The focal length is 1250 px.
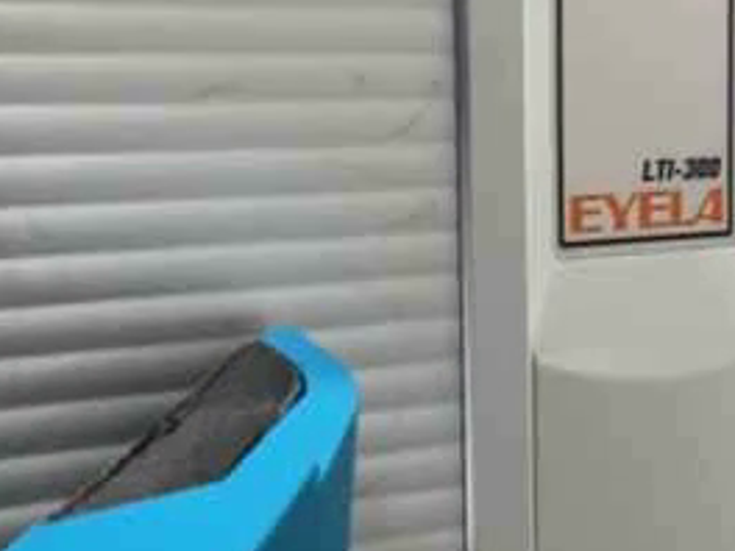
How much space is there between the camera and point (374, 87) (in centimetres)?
14.9

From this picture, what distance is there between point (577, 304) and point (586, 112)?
0.025 metres

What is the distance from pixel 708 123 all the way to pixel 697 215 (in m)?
0.012

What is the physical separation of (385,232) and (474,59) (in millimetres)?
24

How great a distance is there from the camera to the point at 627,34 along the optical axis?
0.164 meters

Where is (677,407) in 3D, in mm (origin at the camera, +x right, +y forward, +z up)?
(41, 169, -17)

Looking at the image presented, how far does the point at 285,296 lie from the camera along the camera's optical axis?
14.7cm

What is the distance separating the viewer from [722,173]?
0.171 m

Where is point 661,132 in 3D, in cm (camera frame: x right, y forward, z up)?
(3.8, 16.7, 1.9)

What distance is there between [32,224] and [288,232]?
0.099 ft

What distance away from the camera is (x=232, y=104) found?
0.462ft

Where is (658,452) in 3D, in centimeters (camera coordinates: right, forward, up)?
(3.8, 16.9, -2.3)

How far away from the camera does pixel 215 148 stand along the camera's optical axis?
140 millimetres

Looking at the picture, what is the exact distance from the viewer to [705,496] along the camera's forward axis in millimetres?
172

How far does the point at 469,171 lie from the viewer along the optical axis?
0.155 metres

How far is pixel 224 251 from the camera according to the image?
0.142 meters

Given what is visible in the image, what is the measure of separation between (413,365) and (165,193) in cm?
3.9
